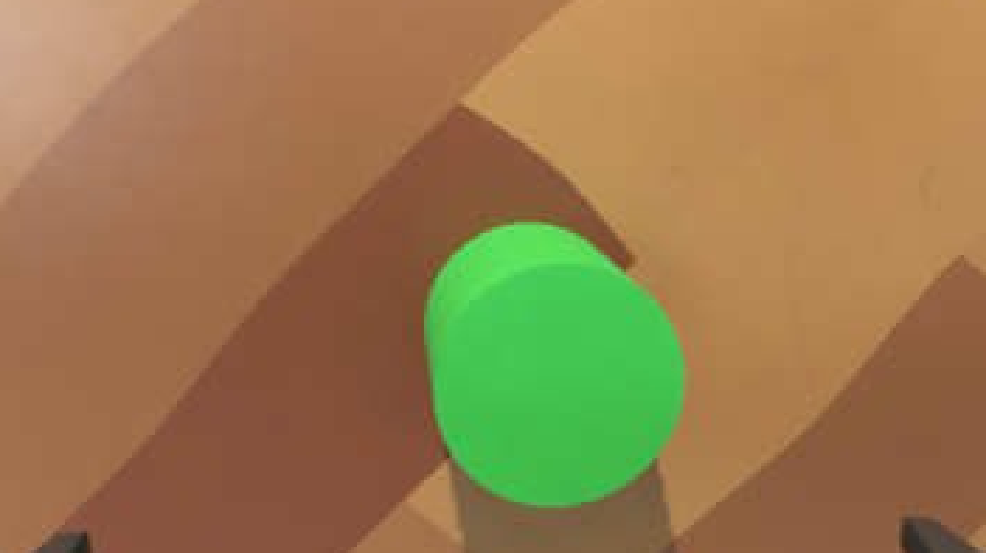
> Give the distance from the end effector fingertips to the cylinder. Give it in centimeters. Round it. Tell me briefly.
The gap between the jaw tips and the cylinder is about 5 cm.
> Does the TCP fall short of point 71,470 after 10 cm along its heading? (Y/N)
N
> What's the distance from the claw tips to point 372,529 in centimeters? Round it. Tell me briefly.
Distance from the claw tips to point 372,529 is estimated at 10 cm.
